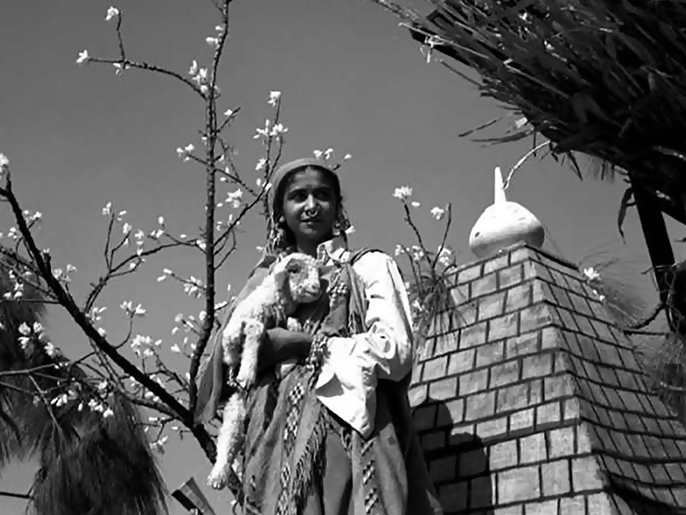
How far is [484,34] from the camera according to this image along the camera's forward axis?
2.36 metres

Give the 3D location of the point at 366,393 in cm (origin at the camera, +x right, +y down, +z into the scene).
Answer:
(7, 40, 279)

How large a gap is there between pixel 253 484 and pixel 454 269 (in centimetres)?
166

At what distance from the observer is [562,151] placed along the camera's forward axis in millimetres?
2375

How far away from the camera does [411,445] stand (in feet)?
9.64

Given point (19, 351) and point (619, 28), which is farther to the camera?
point (19, 351)

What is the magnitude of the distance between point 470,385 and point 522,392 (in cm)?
27

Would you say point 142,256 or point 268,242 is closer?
point 268,242

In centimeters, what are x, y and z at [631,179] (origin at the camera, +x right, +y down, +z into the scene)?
(71, -19, 233)

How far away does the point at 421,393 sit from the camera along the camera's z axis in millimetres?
3830

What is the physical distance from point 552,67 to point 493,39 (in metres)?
0.20

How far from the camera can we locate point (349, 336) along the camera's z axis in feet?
9.86

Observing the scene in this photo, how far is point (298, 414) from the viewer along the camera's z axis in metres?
2.90

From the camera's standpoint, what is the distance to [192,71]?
7039mm

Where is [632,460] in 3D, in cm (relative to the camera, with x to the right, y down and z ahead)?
(100, 70, 325)

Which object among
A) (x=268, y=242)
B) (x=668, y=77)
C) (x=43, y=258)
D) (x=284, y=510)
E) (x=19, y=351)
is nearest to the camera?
(x=668, y=77)

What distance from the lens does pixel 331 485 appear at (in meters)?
2.76

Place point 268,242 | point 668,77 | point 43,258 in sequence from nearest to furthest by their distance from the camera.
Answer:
point 668,77 < point 268,242 < point 43,258

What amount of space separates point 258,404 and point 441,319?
49.2 inches

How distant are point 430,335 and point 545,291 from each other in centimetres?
56

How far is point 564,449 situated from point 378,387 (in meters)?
0.73

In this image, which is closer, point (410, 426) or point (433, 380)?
point (410, 426)

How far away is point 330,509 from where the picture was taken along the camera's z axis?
8.94 ft
